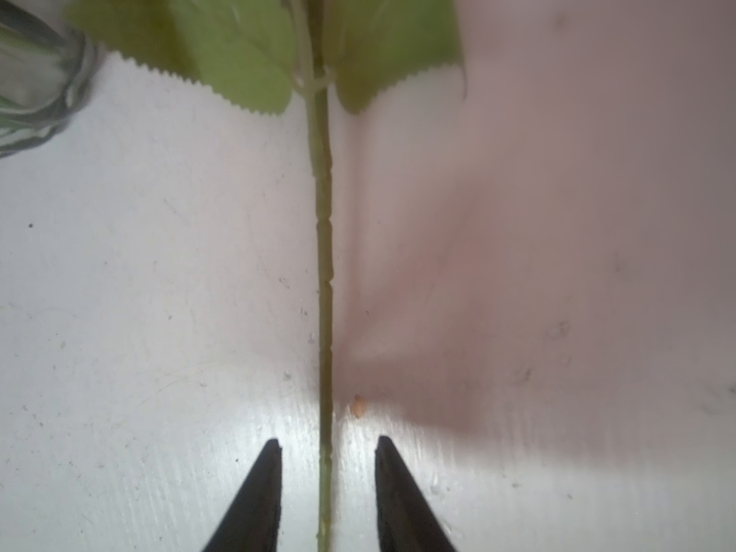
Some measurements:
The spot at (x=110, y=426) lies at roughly 13.1 cm from the camera.
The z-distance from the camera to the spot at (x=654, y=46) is 8.7 cm.
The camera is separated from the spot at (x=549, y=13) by 8.9 cm.
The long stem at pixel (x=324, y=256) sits 10.6 cm from the camera.
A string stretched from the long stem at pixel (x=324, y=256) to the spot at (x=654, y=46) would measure 9.8 cm.
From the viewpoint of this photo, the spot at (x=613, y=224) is 9.4 cm away.
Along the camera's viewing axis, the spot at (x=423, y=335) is 10.6 cm out.
